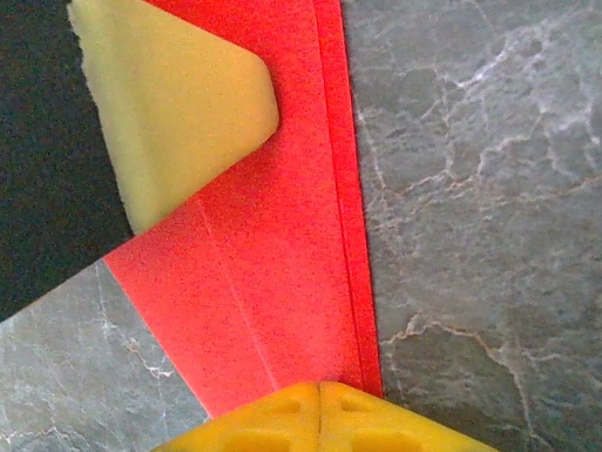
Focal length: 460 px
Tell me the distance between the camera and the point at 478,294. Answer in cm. approx. 7.3 centimetres
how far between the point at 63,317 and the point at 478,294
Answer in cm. approx. 14.3 centimetres
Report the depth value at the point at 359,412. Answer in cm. approx. 7.6 centimetres
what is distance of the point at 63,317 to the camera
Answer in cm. approx. 16.2 centimetres
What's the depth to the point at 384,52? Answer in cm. approx. 8.0 centimetres
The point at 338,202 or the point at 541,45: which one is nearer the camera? the point at 541,45
